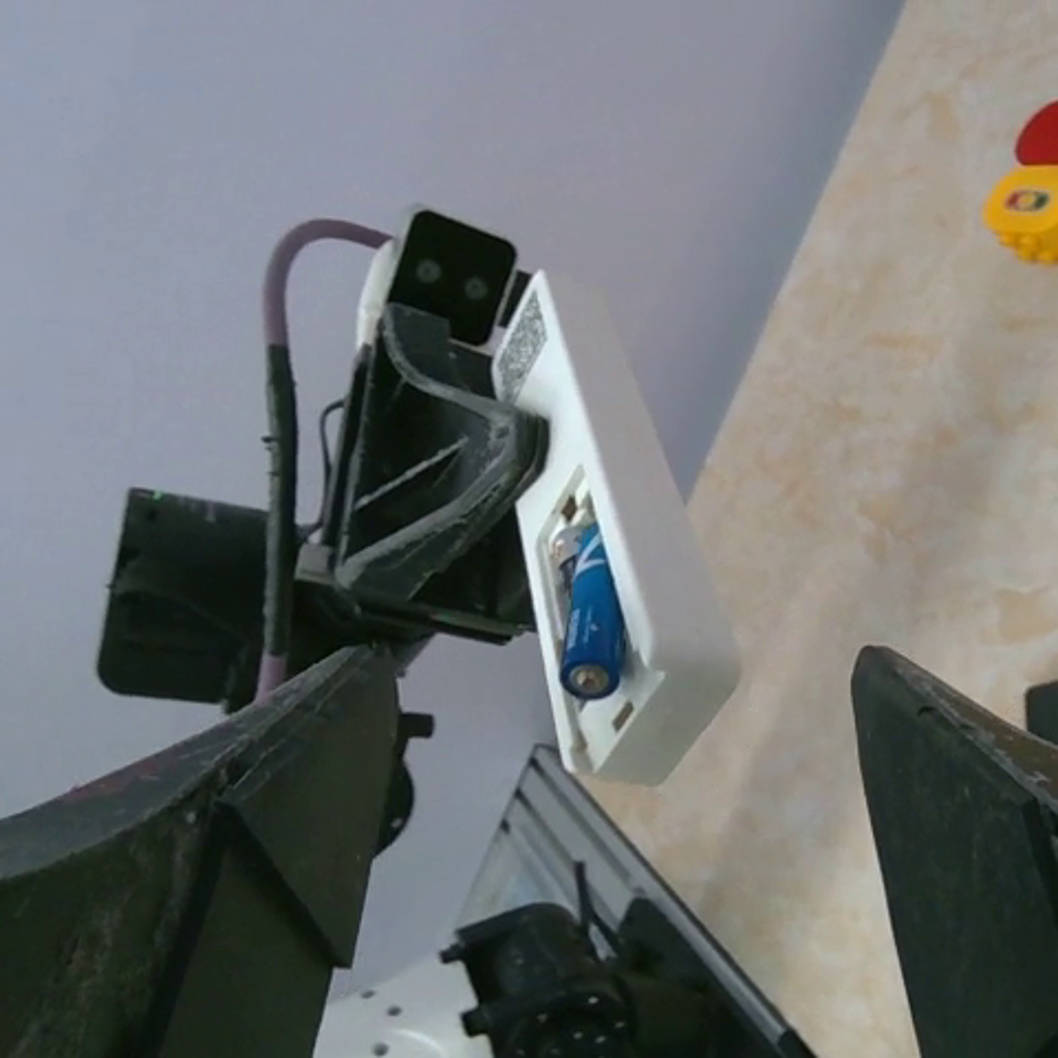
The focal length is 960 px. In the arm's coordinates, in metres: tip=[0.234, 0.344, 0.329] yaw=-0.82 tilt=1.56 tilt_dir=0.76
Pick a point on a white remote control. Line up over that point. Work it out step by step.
White remote control: at (657, 574)
Spot straight below the gripper: (681, 691)
Error right in the image ≈ -0.003 m
Error up in the image ≈ 0.025 m
Image right, in the arm's axes = (cos(yaw), sin(yaw)) = (cos(-0.82), sin(-0.82)) = (0.682, -0.731)
Image up, in the arm's axes = (-sin(yaw), cos(yaw)) = (0.731, 0.682)
Move = error right · image right + error up · image up = -0.003 · (0.682, -0.731) + 0.025 · (0.731, 0.682) = (0.016, 0.019) m
New position = tip + move = (0.234, 0.344) + (0.016, 0.019) = (0.250, 0.363) m
Distance to move = √(0.016² + 0.019²) = 0.025 m
Lined up to begin with (within 0.02 m)? 0.025 ≥ 0.02, so no
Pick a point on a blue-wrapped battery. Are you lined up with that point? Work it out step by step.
Blue-wrapped battery: at (591, 624)
Spot straight below the gripper: (681, 691)
Error right in the image ≈ -0.013 m
Error up in the image ≈ 0.017 m
Image right, in the arm's axes = (cos(yaw), sin(yaw)) = (cos(-0.82), sin(-0.82)) = (0.682, -0.731)
Image up, in the arm's axes = (-sin(yaw), cos(yaw)) = (0.731, 0.682)
Move = error right · image right + error up · image up = -0.013 · (0.682, -0.731) + 0.017 · (0.731, 0.682) = (0.004, 0.021) m
New position = tip + move = (0.234, 0.344) + (0.004, 0.021) = (0.238, 0.365) m
Distance to move = √(0.004² + 0.021²) = 0.021 m
Lined up (within 0.02 m)? 0.021 ≥ 0.02, so no
